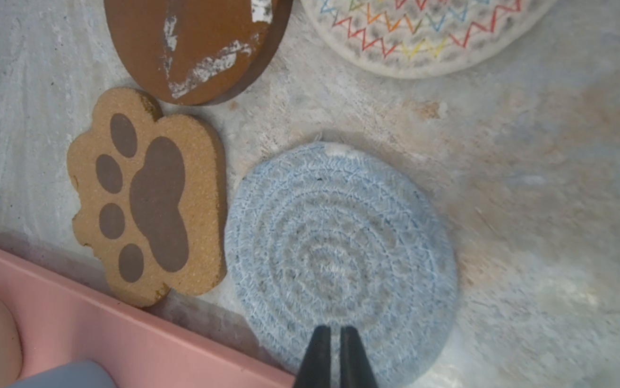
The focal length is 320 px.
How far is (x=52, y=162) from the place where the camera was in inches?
9.36

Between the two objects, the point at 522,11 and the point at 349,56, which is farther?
the point at 349,56

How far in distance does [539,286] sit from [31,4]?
33.3 cm

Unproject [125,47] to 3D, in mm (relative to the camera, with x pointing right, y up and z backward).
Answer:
(-100, 75, -178)

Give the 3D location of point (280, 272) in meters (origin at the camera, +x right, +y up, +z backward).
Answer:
(-0.013, -0.035, -0.160)

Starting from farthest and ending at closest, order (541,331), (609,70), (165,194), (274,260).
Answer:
1. (165,194)
2. (274,260)
3. (541,331)
4. (609,70)

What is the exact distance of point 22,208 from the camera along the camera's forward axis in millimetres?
262

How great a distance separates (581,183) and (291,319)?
0.130m

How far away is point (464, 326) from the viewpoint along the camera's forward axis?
12.4 centimetres

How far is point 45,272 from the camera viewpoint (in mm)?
246

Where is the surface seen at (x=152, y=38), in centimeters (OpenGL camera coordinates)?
(-8.2, 7.7, -17.0)

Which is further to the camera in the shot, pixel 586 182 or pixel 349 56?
pixel 349 56

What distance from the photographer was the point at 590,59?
0.090 m

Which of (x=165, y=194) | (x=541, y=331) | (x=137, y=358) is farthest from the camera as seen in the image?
(x=137, y=358)

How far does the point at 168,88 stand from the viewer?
0.170 m

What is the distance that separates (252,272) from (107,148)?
0.386ft

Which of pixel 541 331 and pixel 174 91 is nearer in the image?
pixel 541 331

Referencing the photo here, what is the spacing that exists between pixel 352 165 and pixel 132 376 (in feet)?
0.638

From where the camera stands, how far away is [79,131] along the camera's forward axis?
222 millimetres

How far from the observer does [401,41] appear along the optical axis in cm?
11.6

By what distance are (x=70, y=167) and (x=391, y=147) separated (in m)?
0.212

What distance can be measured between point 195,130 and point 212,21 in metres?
0.051

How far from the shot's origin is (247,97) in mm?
155
